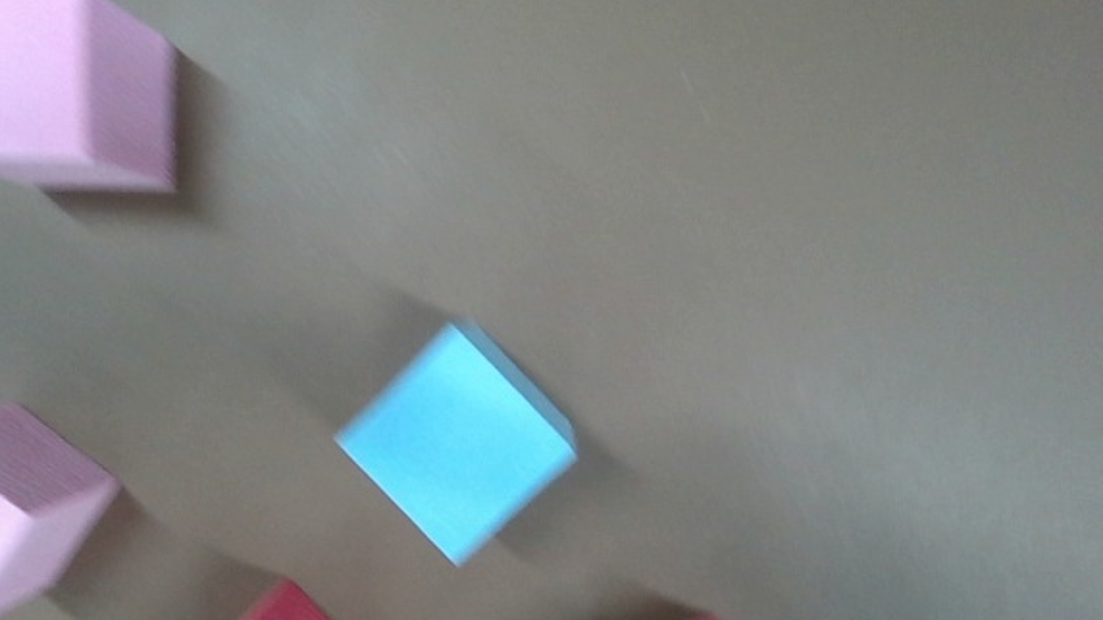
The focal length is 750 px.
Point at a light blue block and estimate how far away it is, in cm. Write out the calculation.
Location: (459, 439)
Opposite edges: (399, 376), (522, 503)
Apparent size = sqrt((522 - 399)^2 + (503 - 376)^2) = 177 px
Actual size ≈ 6.1 cm
Depth = focal length * actual size / apparent size = 750 * 6.1 / 177 = 25.8 cm
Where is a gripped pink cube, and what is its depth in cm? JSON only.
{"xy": [39, 83], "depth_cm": 25.7}
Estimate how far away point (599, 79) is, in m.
0.299
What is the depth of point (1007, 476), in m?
0.305
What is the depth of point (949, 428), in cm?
30.4
